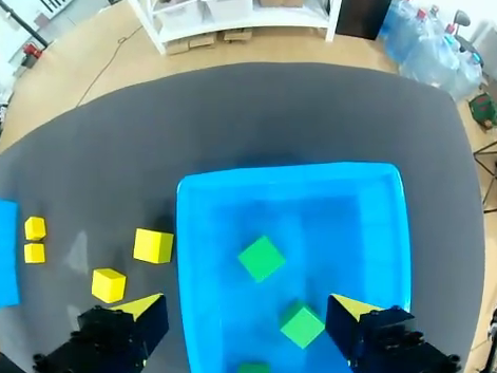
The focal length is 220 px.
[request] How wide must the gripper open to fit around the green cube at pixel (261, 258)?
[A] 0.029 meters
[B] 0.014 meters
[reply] A
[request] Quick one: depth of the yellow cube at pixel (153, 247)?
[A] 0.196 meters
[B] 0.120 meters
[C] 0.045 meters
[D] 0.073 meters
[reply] A
